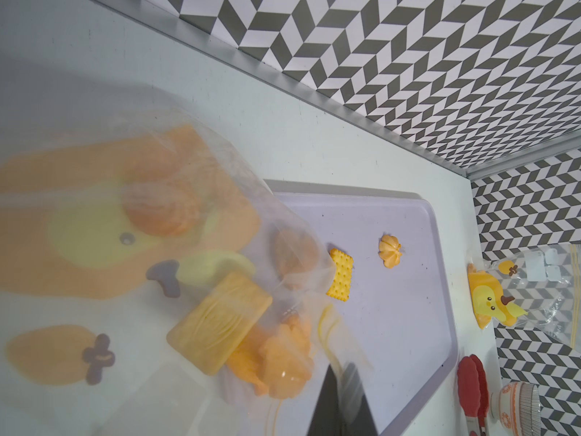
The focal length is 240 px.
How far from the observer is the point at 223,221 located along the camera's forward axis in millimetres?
203

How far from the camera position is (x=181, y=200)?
0.615 ft

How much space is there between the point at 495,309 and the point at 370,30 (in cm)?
54.5

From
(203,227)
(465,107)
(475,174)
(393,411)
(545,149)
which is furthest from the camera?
(475,174)

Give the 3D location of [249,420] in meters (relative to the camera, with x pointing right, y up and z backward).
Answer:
(-0.031, -0.147, -0.189)

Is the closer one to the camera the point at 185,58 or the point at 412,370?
the point at 185,58

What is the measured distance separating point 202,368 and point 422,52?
366mm

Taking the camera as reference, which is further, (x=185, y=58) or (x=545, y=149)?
(x=545, y=149)

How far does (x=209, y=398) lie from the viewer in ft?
0.579

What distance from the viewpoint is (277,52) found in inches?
10.70

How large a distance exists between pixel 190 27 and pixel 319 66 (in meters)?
0.133

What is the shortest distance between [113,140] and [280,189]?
0.435ft

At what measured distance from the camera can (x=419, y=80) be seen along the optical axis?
0.319 m

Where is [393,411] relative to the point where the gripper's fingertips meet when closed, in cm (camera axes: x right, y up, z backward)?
(12.1, -18.2, -20.2)

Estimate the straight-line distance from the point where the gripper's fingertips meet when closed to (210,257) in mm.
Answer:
124

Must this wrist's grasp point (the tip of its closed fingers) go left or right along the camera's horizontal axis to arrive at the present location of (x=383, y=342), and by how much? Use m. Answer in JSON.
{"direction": "right", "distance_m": 0.109}

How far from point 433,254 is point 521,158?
41.0cm

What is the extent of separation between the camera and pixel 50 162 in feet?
0.525

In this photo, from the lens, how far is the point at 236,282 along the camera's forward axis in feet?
0.606

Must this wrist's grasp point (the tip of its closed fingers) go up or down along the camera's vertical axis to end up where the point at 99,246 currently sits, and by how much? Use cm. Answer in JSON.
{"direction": "up", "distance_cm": 3.8}

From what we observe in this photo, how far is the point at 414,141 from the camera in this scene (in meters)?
0.470

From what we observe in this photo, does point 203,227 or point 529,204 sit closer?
point 203,227

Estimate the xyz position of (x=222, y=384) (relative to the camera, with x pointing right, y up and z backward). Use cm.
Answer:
(-4.9, -11.4, -18.2)

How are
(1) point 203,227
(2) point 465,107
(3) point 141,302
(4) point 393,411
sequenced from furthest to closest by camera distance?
(2) point 465,107 → (4) point 393,411 → (1) point 203,227 → (3) point 141,302

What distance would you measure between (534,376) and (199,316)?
860 mm

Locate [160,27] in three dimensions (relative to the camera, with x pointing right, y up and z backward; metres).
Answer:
(-0.104, 0.147, -0.226)

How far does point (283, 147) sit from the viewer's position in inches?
10.87
